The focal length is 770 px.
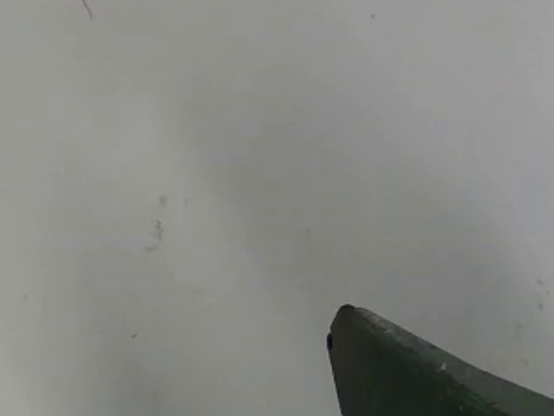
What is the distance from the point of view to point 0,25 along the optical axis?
345 mm

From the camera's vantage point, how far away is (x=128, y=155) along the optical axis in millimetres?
299

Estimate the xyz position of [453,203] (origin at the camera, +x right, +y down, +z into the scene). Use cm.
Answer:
(5.2, -0.1, 24.9)

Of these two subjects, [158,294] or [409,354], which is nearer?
[409,354]

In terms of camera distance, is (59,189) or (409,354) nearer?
(409,354)

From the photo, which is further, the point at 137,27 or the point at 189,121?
the point at 137,27

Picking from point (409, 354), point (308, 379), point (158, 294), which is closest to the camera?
point (409, 354)

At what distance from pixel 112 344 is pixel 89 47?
0.420 feet

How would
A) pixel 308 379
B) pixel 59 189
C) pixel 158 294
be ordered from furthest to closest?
1. pixel 59 189
2. pixel 158 294
3. pixel 308 379

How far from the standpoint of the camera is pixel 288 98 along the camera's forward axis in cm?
27.9

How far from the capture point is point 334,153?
0.267 metres

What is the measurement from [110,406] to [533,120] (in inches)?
6.64

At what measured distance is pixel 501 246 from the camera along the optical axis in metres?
0.241

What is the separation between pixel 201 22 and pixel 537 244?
0.146 m

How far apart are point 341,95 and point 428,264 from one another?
2.58 inches

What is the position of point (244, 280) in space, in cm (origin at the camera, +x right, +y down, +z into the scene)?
(-1.2, 2.5, 26.7)

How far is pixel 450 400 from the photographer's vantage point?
0.105m

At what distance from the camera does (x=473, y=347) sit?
23.6 cm

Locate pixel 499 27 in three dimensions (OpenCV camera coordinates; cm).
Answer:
(6.7, -5.6, 25.8)

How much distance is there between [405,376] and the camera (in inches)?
4.72

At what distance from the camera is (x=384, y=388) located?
12.9cm

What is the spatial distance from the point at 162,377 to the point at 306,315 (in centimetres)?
5.7

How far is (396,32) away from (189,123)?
8.0 cm
